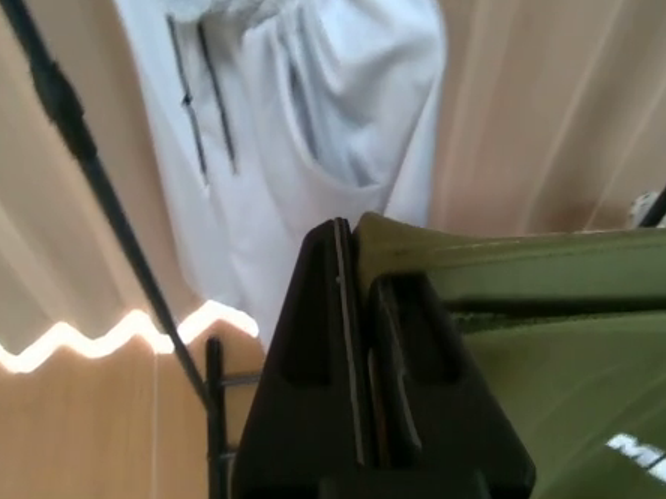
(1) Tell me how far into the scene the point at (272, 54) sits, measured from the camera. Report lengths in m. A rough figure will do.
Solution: Roughly 0.33 m
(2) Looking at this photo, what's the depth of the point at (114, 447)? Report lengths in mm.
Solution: Roughly 993 mm
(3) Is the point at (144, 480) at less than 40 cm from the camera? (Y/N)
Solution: N
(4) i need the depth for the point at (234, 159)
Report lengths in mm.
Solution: Roughly 500 mm
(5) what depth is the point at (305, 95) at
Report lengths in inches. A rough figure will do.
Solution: Roughly 13 in
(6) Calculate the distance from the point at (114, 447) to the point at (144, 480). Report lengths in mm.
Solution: Roughly 100 mm
